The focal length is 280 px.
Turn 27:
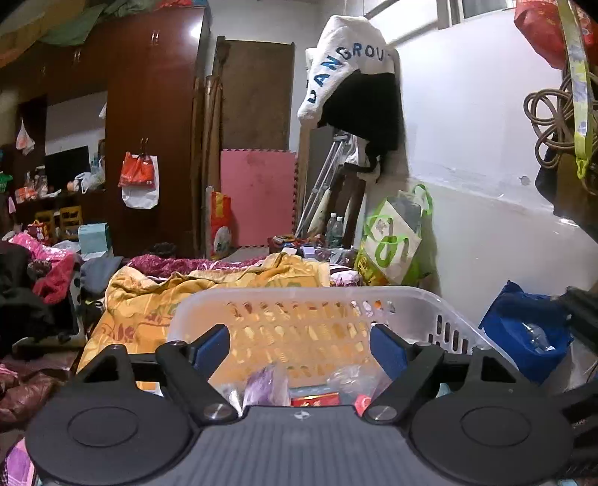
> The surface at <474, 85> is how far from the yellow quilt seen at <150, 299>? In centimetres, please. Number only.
137.5
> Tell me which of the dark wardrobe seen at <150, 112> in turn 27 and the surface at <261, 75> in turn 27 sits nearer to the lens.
dark wardrobe seen at <150, 112> in turn 27
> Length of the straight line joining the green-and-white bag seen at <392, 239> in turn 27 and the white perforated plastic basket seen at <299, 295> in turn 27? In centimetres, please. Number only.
76.5
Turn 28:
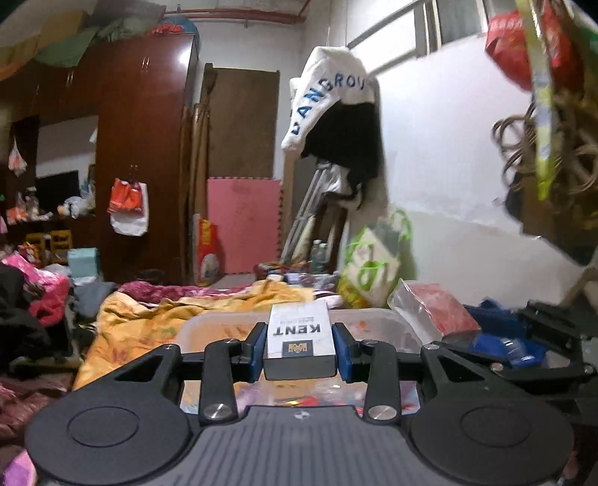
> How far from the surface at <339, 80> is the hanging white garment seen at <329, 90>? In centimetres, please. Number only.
15.1
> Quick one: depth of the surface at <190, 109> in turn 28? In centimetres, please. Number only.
210.5
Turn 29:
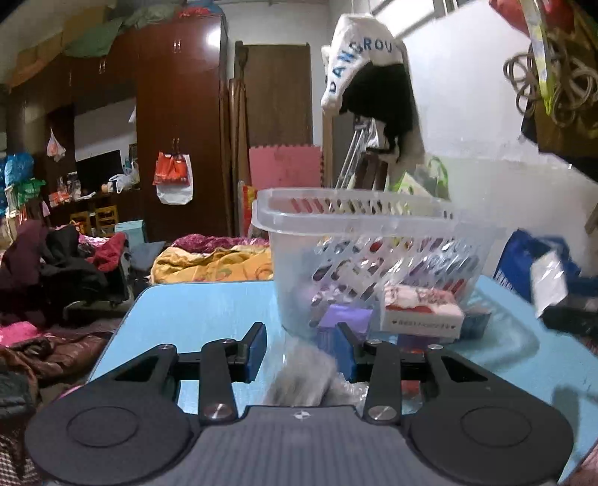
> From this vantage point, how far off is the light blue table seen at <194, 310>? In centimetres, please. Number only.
32.0
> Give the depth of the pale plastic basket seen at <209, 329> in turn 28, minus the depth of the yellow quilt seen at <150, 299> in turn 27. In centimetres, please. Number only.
-59.7
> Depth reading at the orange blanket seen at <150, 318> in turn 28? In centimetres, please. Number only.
95.8
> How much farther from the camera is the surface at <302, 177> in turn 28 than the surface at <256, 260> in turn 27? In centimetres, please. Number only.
135.8
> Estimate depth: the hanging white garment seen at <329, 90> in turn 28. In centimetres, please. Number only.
103.3
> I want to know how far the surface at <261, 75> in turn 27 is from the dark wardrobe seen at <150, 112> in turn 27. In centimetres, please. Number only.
116.0
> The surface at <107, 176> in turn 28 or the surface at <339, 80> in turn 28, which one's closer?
surface at <339, 80> in turn 28
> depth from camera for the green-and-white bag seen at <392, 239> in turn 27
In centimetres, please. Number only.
96.2
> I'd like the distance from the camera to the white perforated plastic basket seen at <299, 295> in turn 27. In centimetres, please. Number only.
28.7
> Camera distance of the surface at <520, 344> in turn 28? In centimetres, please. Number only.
55.2
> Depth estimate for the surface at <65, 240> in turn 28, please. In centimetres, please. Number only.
183.4
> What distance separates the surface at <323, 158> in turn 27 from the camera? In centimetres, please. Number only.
222.8
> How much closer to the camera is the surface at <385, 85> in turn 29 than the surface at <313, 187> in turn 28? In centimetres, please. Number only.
73.8
